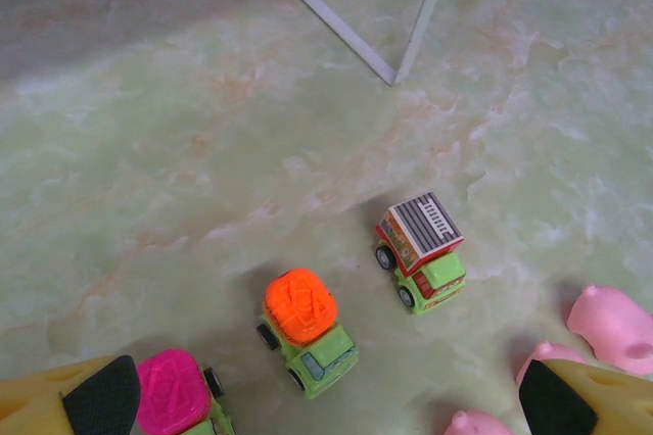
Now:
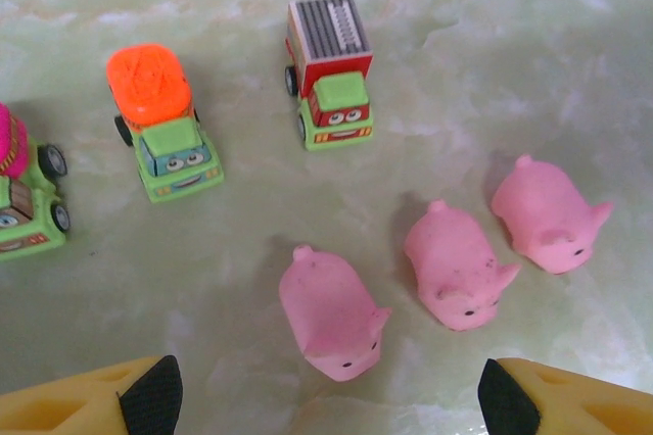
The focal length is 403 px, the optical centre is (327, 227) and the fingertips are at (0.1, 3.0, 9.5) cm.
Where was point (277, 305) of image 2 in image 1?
out of view
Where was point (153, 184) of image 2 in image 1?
[316, 386]
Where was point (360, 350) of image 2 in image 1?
out of view
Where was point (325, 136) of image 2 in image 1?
[432, 303]
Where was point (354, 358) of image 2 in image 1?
out of view
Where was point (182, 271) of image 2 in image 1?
out of view
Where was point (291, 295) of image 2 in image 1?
out of view
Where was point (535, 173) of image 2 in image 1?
[605, 299]
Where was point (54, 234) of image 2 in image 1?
out of view
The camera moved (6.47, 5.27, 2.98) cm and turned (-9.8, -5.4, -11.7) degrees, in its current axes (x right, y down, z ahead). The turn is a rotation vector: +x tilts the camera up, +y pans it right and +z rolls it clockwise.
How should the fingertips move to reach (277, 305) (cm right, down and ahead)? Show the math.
In image 1: out of view, so can't triangulate
Depth ~ 15.6 cm
Right of the camera = (x - centre x) * depth / focal length = (277 - 327) * 15.6 / 403 = -1.9 cm
Down from the camera = (y - centre y) * depth / focal length = (305 - 227) * 15.6 / 403 = 3.0 cm
From the fingertips = (right, down, depth) - fingertips = (-1.9, 3.0, 15.6) - (0.1, 3.0, 9.5) = (-2.0, 0.0, 6.1) cm
Between the fingers? no
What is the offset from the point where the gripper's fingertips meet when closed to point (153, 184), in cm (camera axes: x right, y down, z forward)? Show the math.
In image 1: (316, 386)
Lens distortion: small
With the camera's turn undone = (316, 386) rotated by (9.8, 5.4, 11.7) degrees = (330, 310)
Shift in x = 330 - 153 = 177 px
Pixels from centre = 330 - 327 = 3 px
Depth = (focal length * move right - pixels from centre * move ahead) / shift = (403 * 6.47 - 3 * 2.98) / 177 = (2607.41 - 8.94) / 177 = 2598.47 / 177 = 14.7 cm
Right of the camera = (x - centre x) * depth / focal length = (153 - 327) * 14.7 / 403 = -6.3 cm
Down from the camera = (y - centre y) * depth / focal length = (184 - 227) * 14.7 / 403 = -1.6 cm
From the fingertips = (right, down, depth) - fingertips = (-6.3, -1.6, 14.7) - (0.1, 3.0, 9.5) = (-6.4, -4.6, 5.2) cm
Between the fingers? no
